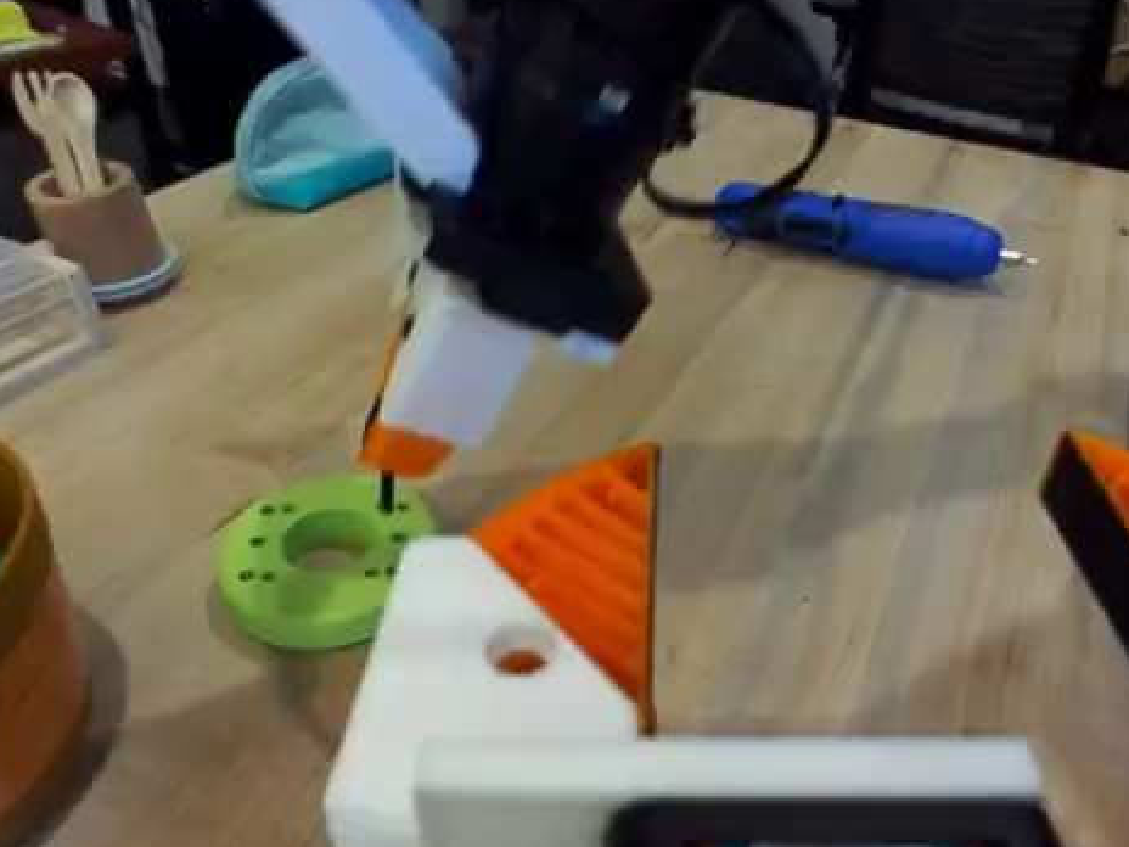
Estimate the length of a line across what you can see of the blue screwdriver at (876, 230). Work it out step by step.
True span ≈ 4.2 cm
Edges: (872, 263), (881, 203)
Span in the image = √((881 - 872)² + (263 - 203)²) = 61 px
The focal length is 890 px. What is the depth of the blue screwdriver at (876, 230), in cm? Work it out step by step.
Depth = focal length · true span / span in the image = 890 · 4.2 / 61 = 61.3 cm
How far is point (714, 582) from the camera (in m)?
0.388
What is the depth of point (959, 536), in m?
0.420
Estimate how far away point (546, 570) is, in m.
0.170
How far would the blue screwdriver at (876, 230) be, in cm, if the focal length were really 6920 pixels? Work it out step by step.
Depth = focal length · true span / span in the image = 6920 · 4.2 / 61 = 476.5 cm
